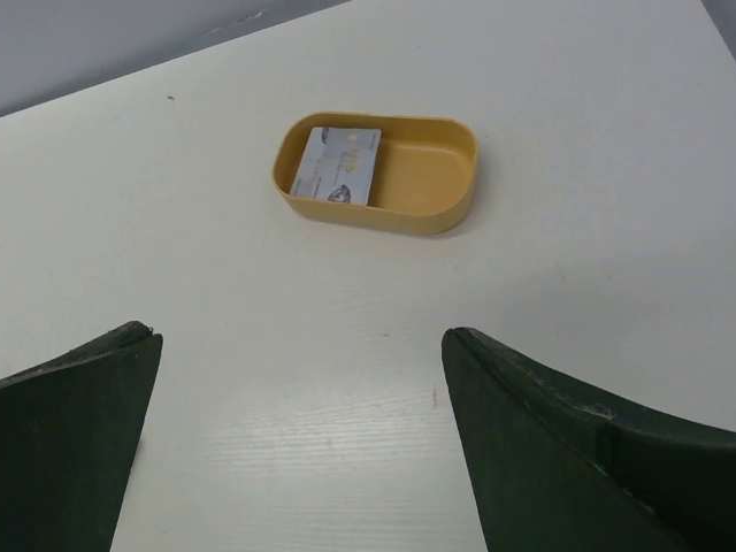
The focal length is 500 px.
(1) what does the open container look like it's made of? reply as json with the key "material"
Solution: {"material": "plastic"}
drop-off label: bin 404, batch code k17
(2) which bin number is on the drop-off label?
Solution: The drop-off label says bin 404.
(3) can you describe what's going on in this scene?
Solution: A shallow yellow tray with rounded ends sits on a white surface, with a pale card lying in its left side. Two dark gripper fingers reach in from the lower left and right, and they aren't holding anything visible.
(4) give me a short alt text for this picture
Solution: pale card in a yellow tray
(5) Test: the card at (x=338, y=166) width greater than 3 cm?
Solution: yes
